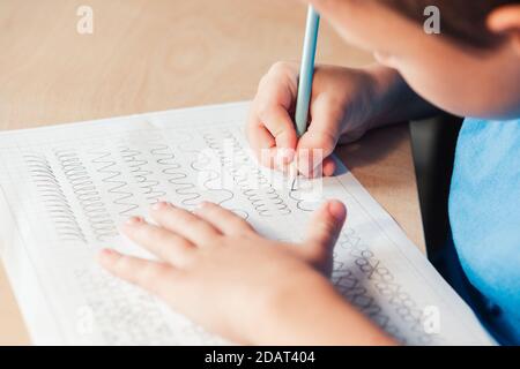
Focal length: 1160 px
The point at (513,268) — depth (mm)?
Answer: 577 mm or so.
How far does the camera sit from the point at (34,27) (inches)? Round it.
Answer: About 27 in from the camera.
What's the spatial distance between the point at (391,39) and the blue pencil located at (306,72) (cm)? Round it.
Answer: About 10 cm.
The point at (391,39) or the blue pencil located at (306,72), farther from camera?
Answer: I'd go with the blue pencil located at (306,72).
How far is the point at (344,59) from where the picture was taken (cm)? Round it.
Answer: Maybe 69 cm.
